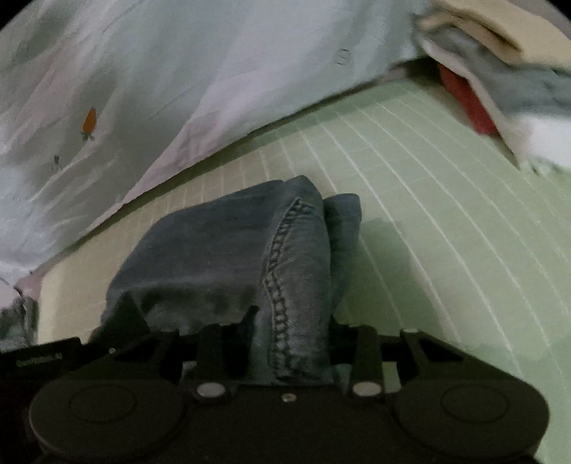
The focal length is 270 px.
**Compare the depth of the spot at [431, 249] and the spot at [391, 163]. Which is farther?
[1] the spot at [431, 249] [2] the spot at [391, 163]**
2

**What's the distance to the spot at [367, 79] from the camera position?
[1] 0.37 metres [2] 0.70 metres [3] 1.31 metres**
1

**Looking at this photo, what's the depth of the spot at [208, 46]?
[1] 0.05 metres [2] 0.31 metres [3] 0.10 metres [4] 0.17 metres**
2

**Quick one: the spot at [411, 222] or the spot at [112, 113], which is farther out from the camera?
[1] the spot at [112, 113] [2] the spot at [411, 222]**
1

**What depth would a depth sensor at the camera report for the spot at [365, 51]?
[1] 0.34 metres [2] 0.74 metres [3] 1.60 metres**
1

**Estimate the distance that separates the spot at [431, 249] and the spot at [112, 113].
[1] 0.51 metres [2] 0.27 metres**
1

